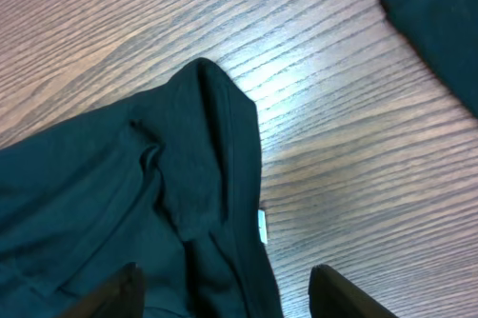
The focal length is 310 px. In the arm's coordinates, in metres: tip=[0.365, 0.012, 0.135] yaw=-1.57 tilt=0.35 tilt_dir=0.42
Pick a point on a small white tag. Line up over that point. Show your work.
Small white tag: pixel (261, 211)
Going straight down, the gripper lands at: (253, 193)
Offset right in the picture ~ 0.005 m
Offset up in the picture ~ -0.015 m
Picture right, in the arm's axes = (cos(yaw), sin(yaw)) = (cos(-1.57), sin(-1.57)) = (0.001, -1.000)
Picture up, in the arm's axes = (-sin(yaw), cos(yaw)) = (1.000, 0.001)
Move = offset right * picture right + offset up * picture up = 0.005 * (0.001, -1.000) + (-0.015) * (1.000, 0.001) = (-0.015, -0.005) m
Goal = tip + move = (0.365, 0.012) + (-0.015, -0.005) = (0.350, 0.007) m
Distance to move = sqrt((-0.015)**2 + (-0.005)**2) = 0.016 m
Lined up before moving (within 0.02 m)? 0.016 < 0.02, so yes
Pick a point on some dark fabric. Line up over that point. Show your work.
Dark fabric: pixel (126, 188)
Going straight down, the gripper lands at: (253, 193)
Offset right in the picture ~ -0.100 m
Offset up in the picture ~ 0.002 m
Picture right, in the arm's axes = (cos(yaw), sin(yaw)) = (cos(-1.57), sin(-1.57)) = (0.001, -1.000)
Picture up, in the arm's axes = (-sin(yaw), cos(yaw)) = (1.000, 0.001)
Move = offset right * picture right + offset up * picture up = -0.100 * (0.001, -1.000) + 0.002 * (1.000, 0.001) = (0.002, 0.100) m
Goal = tip + move = (0.365, 0.012) + (0.002, 0.100) = (0.367, 0.112) m
Distance to move = sqrt(0.002**2 + 0.100**2) = 0.100 m
Lined up before moving (within 0.02 m)? 0.100 >= 0.02, so no
